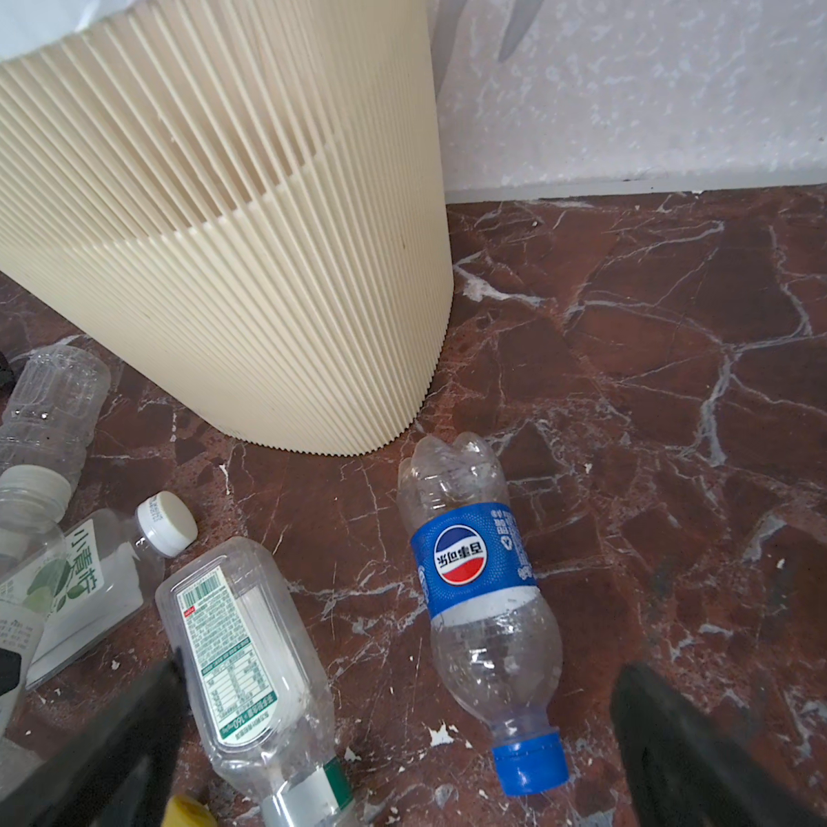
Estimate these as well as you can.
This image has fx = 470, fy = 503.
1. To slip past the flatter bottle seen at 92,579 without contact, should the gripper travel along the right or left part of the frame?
Right.
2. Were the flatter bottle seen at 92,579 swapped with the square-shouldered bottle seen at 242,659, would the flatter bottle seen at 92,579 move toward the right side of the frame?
Yes.
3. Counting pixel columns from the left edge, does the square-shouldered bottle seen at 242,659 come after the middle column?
No.
